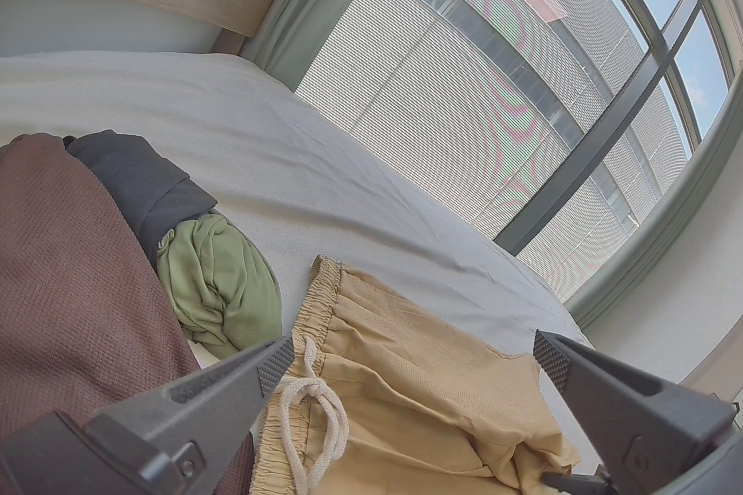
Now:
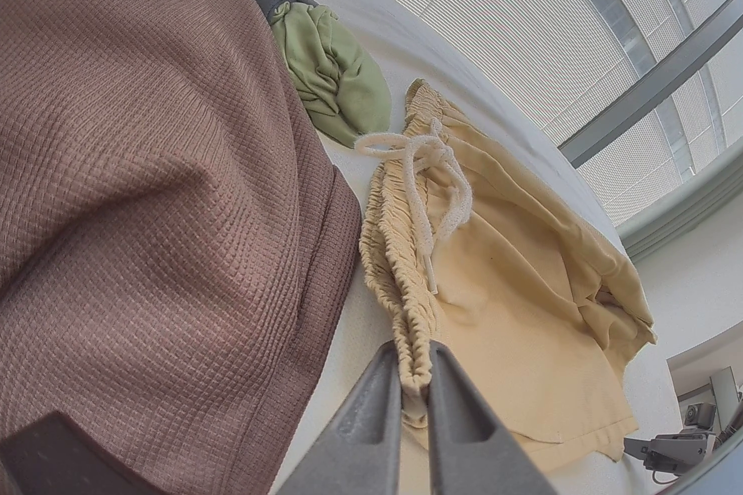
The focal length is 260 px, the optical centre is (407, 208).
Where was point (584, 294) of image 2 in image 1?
[494, 460]
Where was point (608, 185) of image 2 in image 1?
[550, 264]
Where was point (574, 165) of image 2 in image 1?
[516, 251]
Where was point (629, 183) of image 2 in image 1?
[570, 257]
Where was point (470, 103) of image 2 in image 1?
[388, 244]
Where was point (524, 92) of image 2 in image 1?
[456, 193]
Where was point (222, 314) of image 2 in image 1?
out of view
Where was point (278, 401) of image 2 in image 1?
out of view
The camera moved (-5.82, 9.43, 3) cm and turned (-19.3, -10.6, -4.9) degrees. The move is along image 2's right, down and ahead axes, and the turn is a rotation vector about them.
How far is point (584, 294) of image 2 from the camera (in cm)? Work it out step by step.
Match in image 1: (494, 460)
Lens distortion: too large to triangulate
Estimated depth ≈ 20.7 cm
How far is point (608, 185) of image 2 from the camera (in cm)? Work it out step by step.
Match in image 1: (550, 264)
Lens distortion: too large to triangulate
Estimated depth ≈ 133.6 cm
